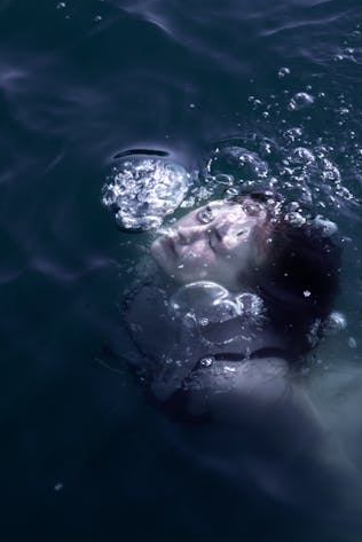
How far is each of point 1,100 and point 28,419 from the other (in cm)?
274

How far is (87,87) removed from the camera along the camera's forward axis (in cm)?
632

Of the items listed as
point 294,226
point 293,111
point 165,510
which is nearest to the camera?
point 165,510

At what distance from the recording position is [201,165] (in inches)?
229

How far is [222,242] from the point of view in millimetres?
4961

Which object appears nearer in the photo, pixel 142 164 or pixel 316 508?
pixel 316 508

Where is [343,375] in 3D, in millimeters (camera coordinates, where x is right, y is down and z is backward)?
(975, 624, -4973)

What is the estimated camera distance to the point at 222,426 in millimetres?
4552

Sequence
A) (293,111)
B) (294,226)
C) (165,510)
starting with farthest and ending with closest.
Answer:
(293,111) → (294,226) → (165,510)

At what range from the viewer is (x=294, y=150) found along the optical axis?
582 cm

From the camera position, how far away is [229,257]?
16.4 ft

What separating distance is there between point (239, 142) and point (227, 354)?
184 cm

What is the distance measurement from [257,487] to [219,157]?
2451 millimetres

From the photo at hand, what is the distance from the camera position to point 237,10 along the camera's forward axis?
6774mm

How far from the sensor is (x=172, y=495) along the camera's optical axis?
431cm

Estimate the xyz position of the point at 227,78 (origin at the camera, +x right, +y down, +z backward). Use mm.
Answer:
(363, -1502, -6296)

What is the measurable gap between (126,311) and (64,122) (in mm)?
1828

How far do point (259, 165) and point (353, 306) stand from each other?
49.1 inches

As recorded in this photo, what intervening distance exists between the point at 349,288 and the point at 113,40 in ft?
9.54

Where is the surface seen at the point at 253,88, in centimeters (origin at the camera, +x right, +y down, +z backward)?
(56, -140, -622)

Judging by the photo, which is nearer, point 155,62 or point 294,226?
point 294,226

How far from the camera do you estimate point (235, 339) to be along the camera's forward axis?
15.8 ft

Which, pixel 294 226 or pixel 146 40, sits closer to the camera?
pixel 294 226
